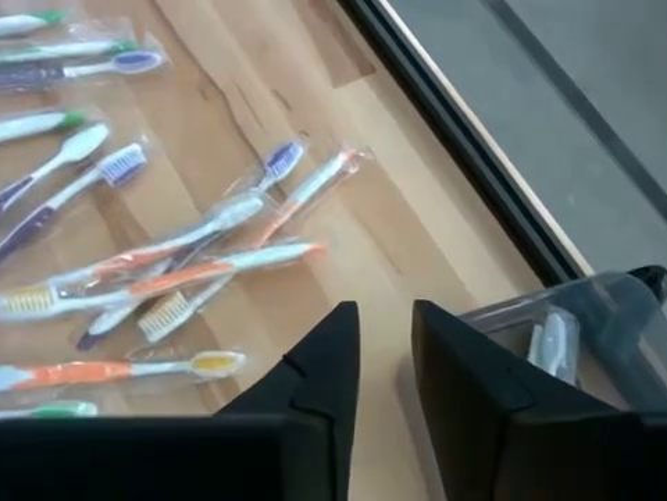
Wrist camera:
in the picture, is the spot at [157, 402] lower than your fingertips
Yes.
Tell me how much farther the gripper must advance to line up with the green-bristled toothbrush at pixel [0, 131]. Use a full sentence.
Projected onto the approach axis, the distance from the fingertips to the green-bristled toothbrush at pixel [0, 131] comes to 20.0cm.
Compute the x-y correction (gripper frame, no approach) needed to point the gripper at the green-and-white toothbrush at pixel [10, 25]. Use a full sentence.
In the gripper frame, pointing the fingers straight at the green-and-white toothbrush at pixel [10, 25] calls for a shift of 25.1cm left and 9.1cm up.
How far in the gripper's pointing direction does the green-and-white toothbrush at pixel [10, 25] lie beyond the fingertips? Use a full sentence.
The green-and-white toothbrush at pixel [10, 25] lies ahead of the gripper tips, along the gripper axis, by 25.3cm.
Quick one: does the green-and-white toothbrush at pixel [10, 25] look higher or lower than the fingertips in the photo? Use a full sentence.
In the photo, the green-and-white toothbrush at pixel [10, 25] appears higher than the fingertips.
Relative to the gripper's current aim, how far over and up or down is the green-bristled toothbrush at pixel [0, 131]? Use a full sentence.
For the TCP to aim directly at the green-bristled toothbrush at pixel [0, 131], the required in-plane correction is 23.7cm left and 2.5cm up.
